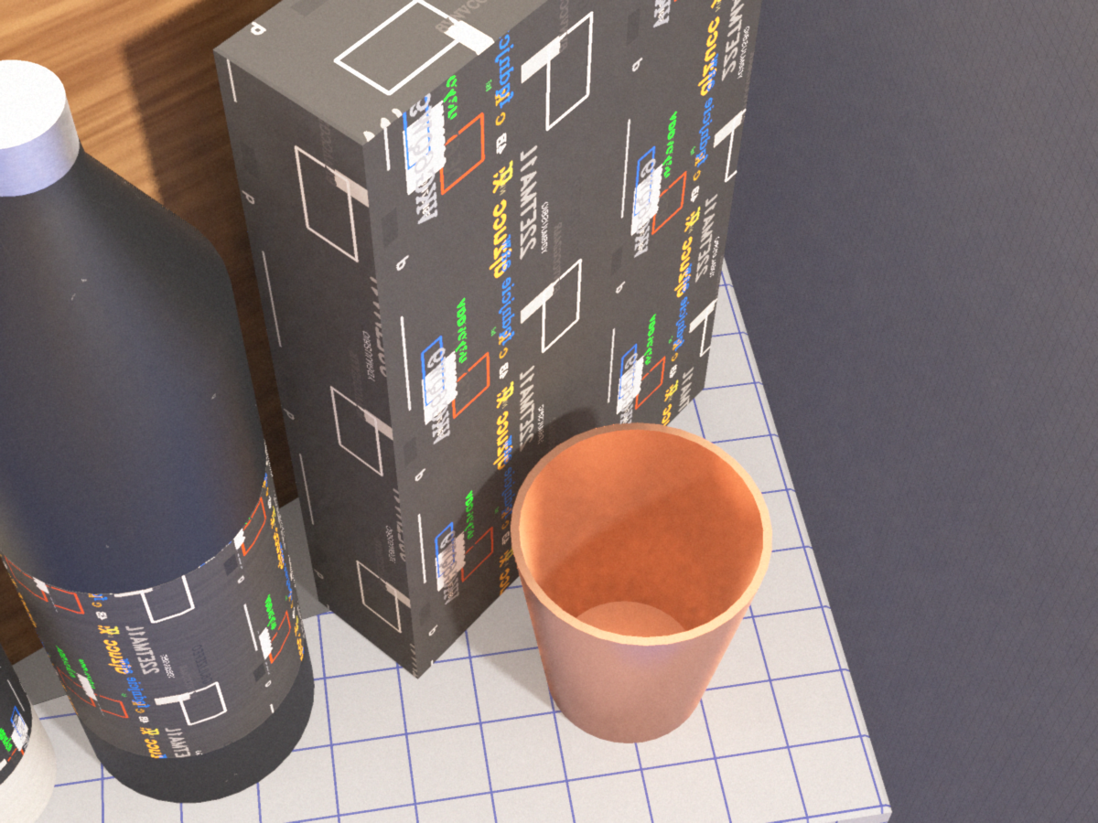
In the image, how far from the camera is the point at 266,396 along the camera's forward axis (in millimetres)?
645

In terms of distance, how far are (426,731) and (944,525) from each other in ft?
1.776

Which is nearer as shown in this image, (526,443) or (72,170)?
(72,170)

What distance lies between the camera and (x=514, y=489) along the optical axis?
0.630 metres

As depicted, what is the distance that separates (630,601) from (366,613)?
106 millimetres

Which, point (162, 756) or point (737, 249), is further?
point (737, 249)

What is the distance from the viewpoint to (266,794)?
0.631 metres

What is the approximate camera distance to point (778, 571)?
2.265 ft

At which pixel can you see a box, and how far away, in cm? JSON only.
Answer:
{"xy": [475, 262], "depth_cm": 50.6}

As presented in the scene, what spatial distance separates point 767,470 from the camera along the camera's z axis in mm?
719

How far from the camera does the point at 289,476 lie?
0.693 meters

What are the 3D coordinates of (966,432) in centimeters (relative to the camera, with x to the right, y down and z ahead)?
(25.4, 1.3, 103.2)

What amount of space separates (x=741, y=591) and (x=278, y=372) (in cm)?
18.0

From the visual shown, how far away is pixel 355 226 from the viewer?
453 millimetres

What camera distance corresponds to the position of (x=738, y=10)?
0.557m

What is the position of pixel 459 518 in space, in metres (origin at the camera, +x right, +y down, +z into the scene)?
(-0.032, 0.038, 0.603)

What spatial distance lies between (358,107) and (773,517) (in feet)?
1.093

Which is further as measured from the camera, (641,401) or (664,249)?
(641,401)
